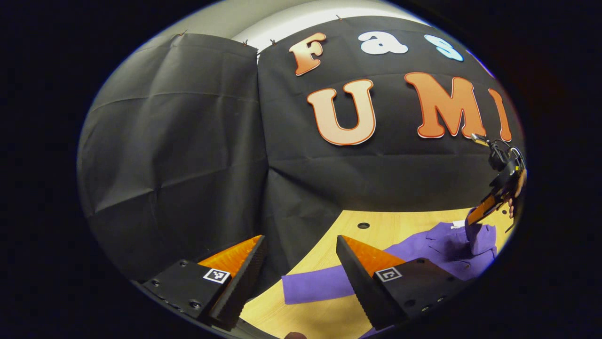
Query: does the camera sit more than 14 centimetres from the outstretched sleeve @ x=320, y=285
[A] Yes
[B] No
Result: A
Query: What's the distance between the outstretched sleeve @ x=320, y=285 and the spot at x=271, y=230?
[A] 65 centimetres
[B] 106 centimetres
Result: A
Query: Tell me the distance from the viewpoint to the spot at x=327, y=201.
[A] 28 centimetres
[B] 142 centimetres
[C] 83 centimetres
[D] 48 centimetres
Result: C
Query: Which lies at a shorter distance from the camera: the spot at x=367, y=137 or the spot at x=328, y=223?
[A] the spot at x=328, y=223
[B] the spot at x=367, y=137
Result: B
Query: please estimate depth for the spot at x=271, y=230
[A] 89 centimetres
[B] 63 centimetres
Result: A
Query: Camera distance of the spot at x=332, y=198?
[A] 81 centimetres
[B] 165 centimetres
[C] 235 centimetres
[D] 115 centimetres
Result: A
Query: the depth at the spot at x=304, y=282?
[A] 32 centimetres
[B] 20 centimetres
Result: A
